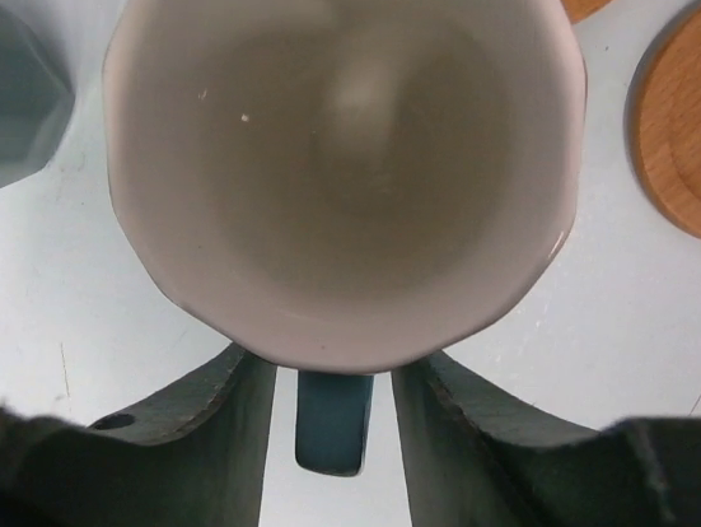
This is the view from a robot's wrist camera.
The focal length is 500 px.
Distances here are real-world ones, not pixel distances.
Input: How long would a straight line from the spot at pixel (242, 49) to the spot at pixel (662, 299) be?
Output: My estimate is 6.9 inches.
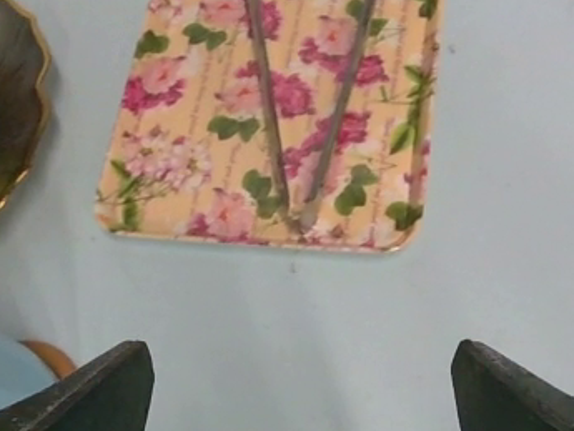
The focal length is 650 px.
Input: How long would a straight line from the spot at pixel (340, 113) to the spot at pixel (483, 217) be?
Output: My estimate is 4.4 inches.
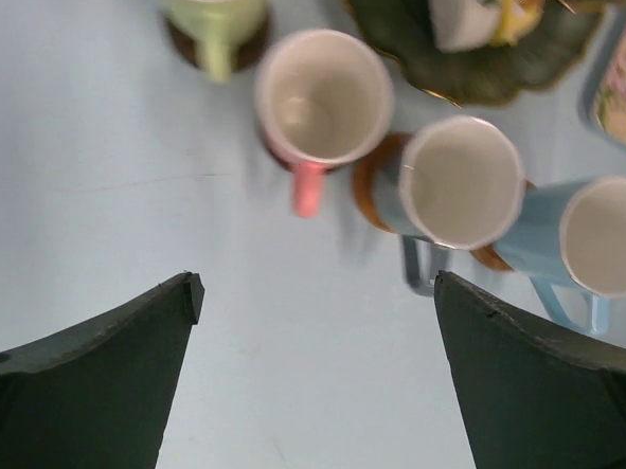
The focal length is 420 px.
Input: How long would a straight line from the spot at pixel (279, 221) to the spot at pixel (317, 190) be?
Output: My estimate is 4.0 inches.
